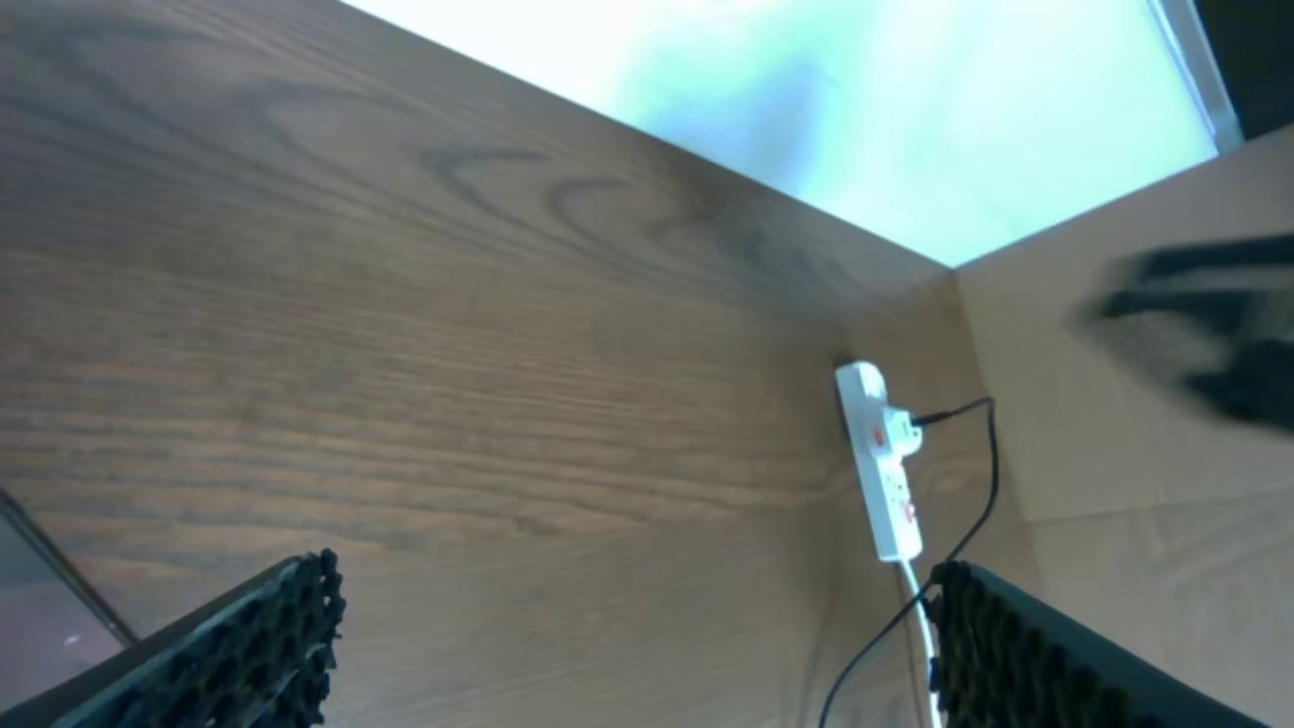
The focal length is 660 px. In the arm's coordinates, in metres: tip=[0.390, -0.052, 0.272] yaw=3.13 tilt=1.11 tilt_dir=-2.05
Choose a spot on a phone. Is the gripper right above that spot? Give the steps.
Phone: pixel (65, 633)
Where the gripper would land: (211, 655)
Offset right in the picture ≈ -0.051 m
Offset up in the picture ≈ 0.005 m
Picture right, in the arm's axes = (cos(yaw), sin(yaw)) = (cos(3.13), sin(3.13)) = (-1.000, 0.012)
Picture up, in the arm's axes = (-sin(yaw), cos(yaw)) = (-0.012, -1.000)
Move = offset right × picture right + offset up × picture up = -0.051 × (-1.000, 0.012) + 0.005 × (-0.012, -1.000) = (0.051, -0.006) m
Goal = tip + move = (0.390, -0.052) + (0.051, -0.006) = (0.441, -0.058) m
Length of the move = √(0.051² + (-0.006)²) = 0.051 m
Lined up (within 0.02 m)? 0.051 ≥ 0.02, so no
